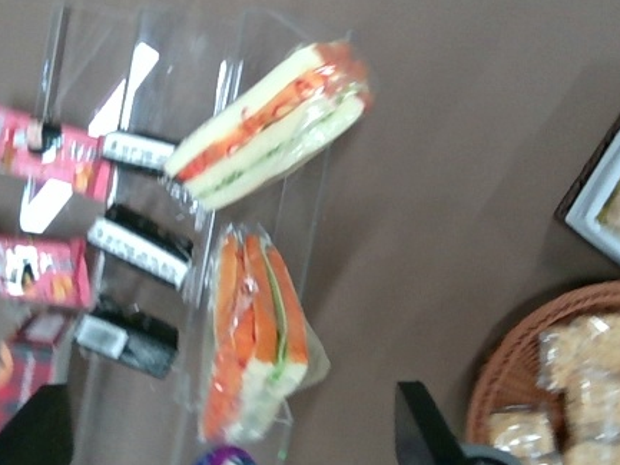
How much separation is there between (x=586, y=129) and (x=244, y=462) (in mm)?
472

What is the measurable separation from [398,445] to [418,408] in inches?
0.84

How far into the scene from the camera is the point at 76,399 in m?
0.518

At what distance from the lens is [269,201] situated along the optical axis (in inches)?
21.34

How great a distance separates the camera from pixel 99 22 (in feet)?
1.598

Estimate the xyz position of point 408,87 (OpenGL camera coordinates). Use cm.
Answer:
(9.8, 14.4, -54.9)

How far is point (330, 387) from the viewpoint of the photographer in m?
0.583

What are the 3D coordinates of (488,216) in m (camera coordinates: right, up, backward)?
(0.184, 0.017, -0.585)

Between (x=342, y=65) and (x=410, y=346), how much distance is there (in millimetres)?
376

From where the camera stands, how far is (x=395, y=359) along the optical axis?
1.938ft

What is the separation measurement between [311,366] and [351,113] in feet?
0.452

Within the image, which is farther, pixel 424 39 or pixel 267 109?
pixel 424 39

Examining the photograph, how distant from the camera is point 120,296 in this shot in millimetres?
514

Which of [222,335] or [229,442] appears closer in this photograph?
[222,335]

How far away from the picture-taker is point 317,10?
0.521m

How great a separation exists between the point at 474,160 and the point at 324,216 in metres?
0.166

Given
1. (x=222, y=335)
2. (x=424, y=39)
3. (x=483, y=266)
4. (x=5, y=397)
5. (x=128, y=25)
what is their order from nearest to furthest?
1. (x=222, y=335)
2. (x=5, y=397)
3. (x=128, y=25)
4. (x=424, y=39)
5. (x=483, y=266)

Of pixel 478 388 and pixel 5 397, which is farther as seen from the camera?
pixel 478 388

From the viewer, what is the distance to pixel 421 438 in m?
0.115

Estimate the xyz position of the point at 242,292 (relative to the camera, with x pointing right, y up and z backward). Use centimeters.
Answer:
(-4.0, -3.5, -32.8)

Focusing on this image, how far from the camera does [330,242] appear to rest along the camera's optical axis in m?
0.559

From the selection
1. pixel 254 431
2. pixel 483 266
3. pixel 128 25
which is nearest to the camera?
pixel 254 431

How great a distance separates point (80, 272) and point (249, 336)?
231 mm
